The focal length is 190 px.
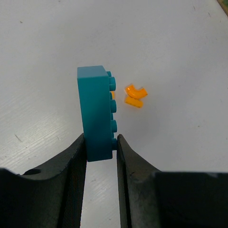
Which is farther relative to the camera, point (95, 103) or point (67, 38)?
point (67, 38)

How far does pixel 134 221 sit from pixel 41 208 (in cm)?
3.0

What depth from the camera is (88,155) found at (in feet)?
0.44

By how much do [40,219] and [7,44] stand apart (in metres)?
0.35

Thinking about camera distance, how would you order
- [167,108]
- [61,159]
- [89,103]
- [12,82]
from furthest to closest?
[167,108] > [12,82] > [89,103] > [61,159]

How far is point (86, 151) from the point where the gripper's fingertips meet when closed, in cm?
2.3

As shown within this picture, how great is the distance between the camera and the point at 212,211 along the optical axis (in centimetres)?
3.0

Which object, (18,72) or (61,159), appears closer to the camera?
(61,159)

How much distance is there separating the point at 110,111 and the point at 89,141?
0.088 ft

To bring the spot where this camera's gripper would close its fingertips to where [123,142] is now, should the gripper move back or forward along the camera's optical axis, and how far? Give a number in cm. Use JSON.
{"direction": "back", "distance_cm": 2.7}

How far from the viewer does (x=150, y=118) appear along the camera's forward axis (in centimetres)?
36.3

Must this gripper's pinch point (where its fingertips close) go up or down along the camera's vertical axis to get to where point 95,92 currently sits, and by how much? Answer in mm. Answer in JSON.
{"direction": "up", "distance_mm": 32}

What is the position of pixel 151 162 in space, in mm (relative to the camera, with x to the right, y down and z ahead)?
(71, 92, 357)

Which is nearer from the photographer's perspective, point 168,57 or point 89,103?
point 89,103

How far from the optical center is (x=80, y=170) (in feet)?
0.36

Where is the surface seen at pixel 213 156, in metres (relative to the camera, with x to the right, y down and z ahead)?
(0.203, 0.088, 0.381)

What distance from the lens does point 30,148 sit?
12.65 inches

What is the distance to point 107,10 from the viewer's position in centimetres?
36.2

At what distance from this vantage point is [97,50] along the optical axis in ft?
1.16

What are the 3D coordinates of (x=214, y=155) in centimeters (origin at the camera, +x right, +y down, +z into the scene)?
(20.6, 8.4, 38.2)

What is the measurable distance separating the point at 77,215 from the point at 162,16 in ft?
1.31

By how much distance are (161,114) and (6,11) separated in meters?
0.35

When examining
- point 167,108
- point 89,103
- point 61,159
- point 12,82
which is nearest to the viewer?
point 61,159

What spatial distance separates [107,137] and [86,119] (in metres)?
0.02

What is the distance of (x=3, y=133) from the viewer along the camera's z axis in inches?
12.41

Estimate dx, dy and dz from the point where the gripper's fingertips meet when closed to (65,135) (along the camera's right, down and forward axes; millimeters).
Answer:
(-77, 19, 184)

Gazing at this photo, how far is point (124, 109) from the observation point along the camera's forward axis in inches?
13.97
